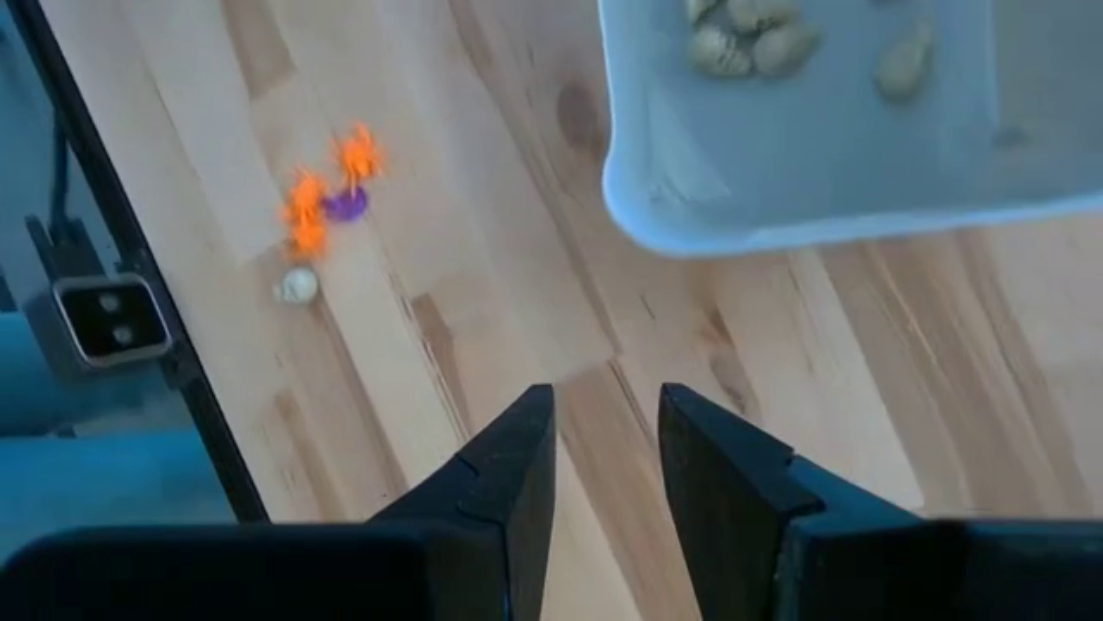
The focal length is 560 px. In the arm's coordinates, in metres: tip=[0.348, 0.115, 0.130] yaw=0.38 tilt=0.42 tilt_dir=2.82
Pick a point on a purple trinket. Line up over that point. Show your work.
Purple trinket: at (347, 206)
Where the gripper would land: (692, 326)
Error right in the picture ≈ -0.166 m
Error up in the picture ≈ 0.054 m
Picture right, in the arm's axes = (cos(yaw), sin(yaw)) = (cos(0.38), sin(0.38)) = (0.929, 0.371)
Picture up, in the arm's axes = (-sin(yaw), cos(yaw)) = (-0.371, 0.929)
Move = error right * picture right + error up * picture up = -0.166 * (0.929, 0.371) + 0.054 * (-0.371, 0.929) = (-0.174, -0.011) m
Goal = tip + move = (0.348, 0.115) + (-0.174, -0.011) = (0.174, 0.104) m
Distance to move = sqrt((-0.174)^2 + (-0.011)^2) = 0.174 m
Lined up to begin with (within 0.02 m)? 0.174 >= 0.02, so no
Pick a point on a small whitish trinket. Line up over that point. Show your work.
Small whitish trinket: at (717, 57)
Where the gripper would land: (692, 326)
Error right in the picture ≈ 0.009 m
Error up in the picture ≈ 0.105 m
Picture right, in the arm's axes = (cos(yaw), sin(yaw)) = (cos(0.38), sin(0.38)) = (0.929, 0.371)
Picture up, in the arm's axes = (-sin(yaw), cos(yaw)) = (-0.371, 0.929)
Move = error right * picture right + error up * picture up = 0.009 * (0.929, 0.371) + 0.105 * (-0.371, 0.929) = (-0.031, 0.101) m
Goal = tip + move = (0.348, 0.115) + (-0.031, 0.101) = (0.317, 0.216) m
Distance to move = sqrt((-0.031)^2 + 0.101^2) = 0.106 m
Lined up to begin with (within 0.02 m)? 0.106 >= 0.02, so no
